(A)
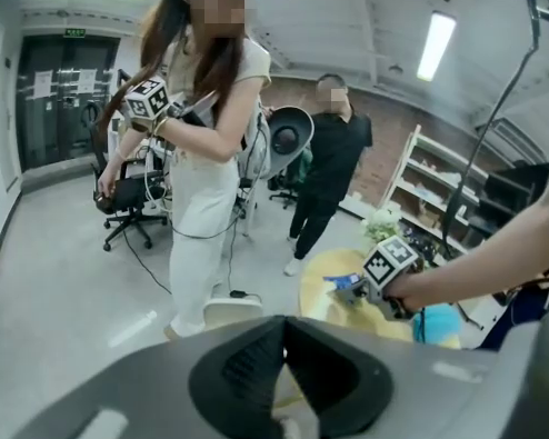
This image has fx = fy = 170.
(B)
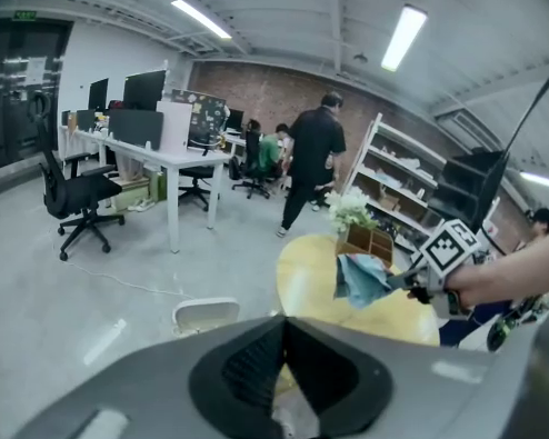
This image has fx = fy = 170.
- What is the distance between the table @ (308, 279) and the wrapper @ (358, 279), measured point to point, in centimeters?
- 15 centimetres
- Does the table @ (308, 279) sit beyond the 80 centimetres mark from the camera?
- no
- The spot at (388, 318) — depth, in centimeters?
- 36 centimetres
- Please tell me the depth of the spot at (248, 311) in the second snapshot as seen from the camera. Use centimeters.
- 102 centimetres
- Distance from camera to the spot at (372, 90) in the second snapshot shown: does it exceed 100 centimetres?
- yes
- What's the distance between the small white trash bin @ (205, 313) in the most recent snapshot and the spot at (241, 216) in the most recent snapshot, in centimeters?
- 176 centimetres
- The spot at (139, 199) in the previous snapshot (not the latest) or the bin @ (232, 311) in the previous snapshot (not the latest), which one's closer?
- the bin @ (232, 311) in the previous snapshot (not the latest)
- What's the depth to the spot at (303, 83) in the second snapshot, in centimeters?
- 295 centimetres
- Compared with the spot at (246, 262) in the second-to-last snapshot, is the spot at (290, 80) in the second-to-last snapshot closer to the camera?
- no
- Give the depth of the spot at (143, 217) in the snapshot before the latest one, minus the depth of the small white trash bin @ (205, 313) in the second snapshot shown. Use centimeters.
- 100 centimetres
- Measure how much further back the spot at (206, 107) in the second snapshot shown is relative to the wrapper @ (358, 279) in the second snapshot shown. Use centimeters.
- 65 centimetres
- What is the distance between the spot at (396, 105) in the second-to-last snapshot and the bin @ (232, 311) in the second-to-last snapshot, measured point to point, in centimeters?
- 406 centimetres
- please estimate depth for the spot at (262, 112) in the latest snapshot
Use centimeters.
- 337 centimetres
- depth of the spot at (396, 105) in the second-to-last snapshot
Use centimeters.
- 246 centimetres
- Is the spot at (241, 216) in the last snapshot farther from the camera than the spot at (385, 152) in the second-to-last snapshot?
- no
